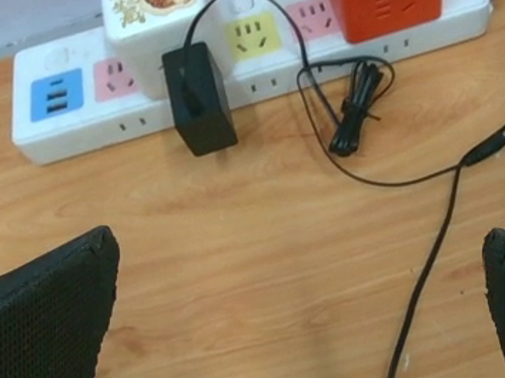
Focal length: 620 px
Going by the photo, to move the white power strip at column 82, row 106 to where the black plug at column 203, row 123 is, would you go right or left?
Right
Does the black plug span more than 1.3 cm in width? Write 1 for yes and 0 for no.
1
